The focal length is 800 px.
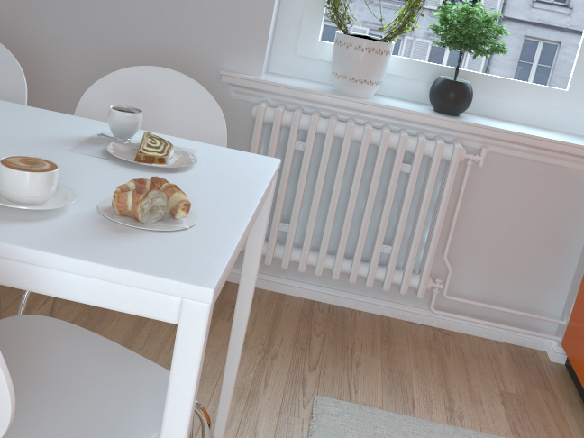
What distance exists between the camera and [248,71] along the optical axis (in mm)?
2893

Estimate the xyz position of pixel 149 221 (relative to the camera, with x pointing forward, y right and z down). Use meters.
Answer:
(1.30, -0.23, 0.00)

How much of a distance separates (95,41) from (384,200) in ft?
3.97

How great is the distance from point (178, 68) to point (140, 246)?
1822mm

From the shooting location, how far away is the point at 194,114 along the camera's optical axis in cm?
225

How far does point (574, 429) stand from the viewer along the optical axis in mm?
2538

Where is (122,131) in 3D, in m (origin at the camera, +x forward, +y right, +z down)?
(1.75, -0.37, -0.19)

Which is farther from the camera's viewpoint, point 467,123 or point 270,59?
point 270,59

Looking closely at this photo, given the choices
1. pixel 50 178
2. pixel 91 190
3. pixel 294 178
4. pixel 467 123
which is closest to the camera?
pixel 50 178

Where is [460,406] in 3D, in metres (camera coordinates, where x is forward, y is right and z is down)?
(2.53, 0.53, 0.59)

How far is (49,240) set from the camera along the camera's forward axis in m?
1.16

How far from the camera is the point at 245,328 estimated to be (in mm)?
1994

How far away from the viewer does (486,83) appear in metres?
2.98

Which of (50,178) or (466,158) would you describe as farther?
(466,158)

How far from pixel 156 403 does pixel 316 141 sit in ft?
5.64

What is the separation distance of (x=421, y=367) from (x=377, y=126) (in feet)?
2.83

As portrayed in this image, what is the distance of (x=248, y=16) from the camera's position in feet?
9.31

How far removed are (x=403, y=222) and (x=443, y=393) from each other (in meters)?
0.62

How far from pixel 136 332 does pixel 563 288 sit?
5.19 ft

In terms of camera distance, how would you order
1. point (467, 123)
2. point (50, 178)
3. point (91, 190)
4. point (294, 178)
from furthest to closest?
point (294, 178) → point (467, 123) → point (91, 190) → point (50, 178)

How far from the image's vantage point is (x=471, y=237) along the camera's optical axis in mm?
2989

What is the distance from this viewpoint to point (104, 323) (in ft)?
8.52

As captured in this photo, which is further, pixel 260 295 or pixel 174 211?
pixel 260 295
